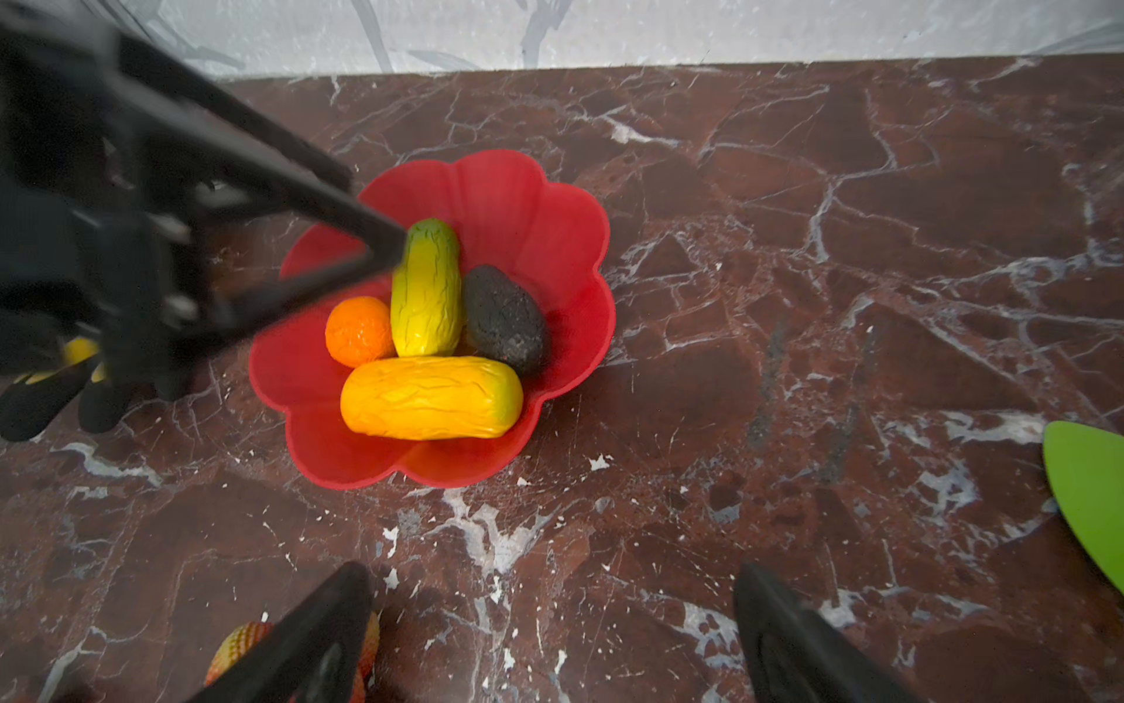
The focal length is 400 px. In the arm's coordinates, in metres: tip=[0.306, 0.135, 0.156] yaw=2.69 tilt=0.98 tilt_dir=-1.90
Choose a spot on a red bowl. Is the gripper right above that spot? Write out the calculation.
Red bowl: at (533, 228)
Going straight down, the gripper lands at: (590, 584)
Error right in the image ≈ -0.031 m
Error up in the image ≈ 0.232 m
Image right, in the arm's axes = (cos(yaw), sin(yaw)) = (cos(2.69), sin(2.69)) = (-0.900, 0.436)
Image up, in the arm's axes = (-sin(yaw), cos(yaw)) = (-0.436, -0.900)
Move = error right × image right + error up × image up = -0.031 × (-0.900, 0.436) + 0.232 × (-0.436, -0.900) = (-0.073, -0.222) m
Target = tip + move = (0.306, 0.135) + (-0.073, -0.222) = (0.233, -0.087) m
Length of the move = √((-0.073)² + (-0.222)²) = 0.234 m
Lined up (within 0.02 m)? 0.234 ≥ 0.02, so no
